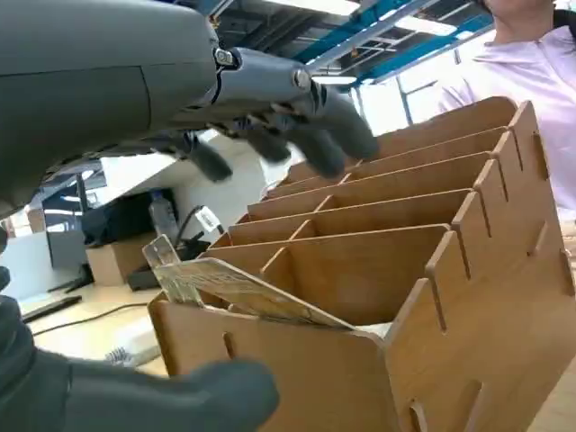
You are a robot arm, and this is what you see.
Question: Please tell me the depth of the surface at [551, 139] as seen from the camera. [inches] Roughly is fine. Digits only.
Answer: 29

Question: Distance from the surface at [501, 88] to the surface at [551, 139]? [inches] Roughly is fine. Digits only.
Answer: 5

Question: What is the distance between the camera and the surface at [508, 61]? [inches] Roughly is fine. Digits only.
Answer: 31

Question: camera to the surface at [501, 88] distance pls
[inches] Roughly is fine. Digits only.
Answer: 31

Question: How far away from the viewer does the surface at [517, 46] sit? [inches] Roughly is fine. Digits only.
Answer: 31

